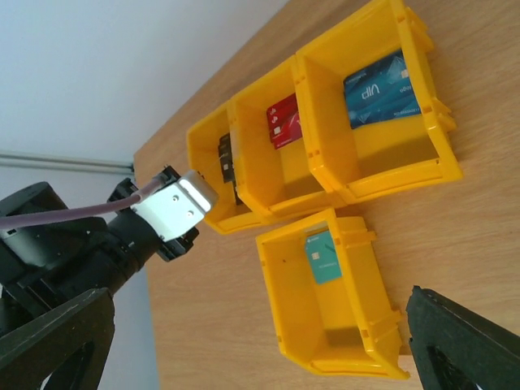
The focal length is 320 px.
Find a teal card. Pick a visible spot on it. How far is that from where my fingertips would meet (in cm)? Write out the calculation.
Where the fingertips would meet: pixel (259, 305), depth ≈ 9.5 cm
Teal card: pixel (324, 257), depth ≈ 41.5 cm
Forward = object depth − fingertip depth = 41.5 − 9.5 = 32.0 cm
Right of the fingertips ≈ 8.6 cm
Down from the fingertips ≈ 5.0 cm
Total distance = √(forward² + right² + down²) = √(32.0² + 8.6² + 5.0²) = 33.5 cm
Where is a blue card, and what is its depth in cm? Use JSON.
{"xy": [382, 89], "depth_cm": 36.2}
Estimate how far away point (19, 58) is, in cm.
48.5
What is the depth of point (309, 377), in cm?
43.3
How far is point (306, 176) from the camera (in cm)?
44.3
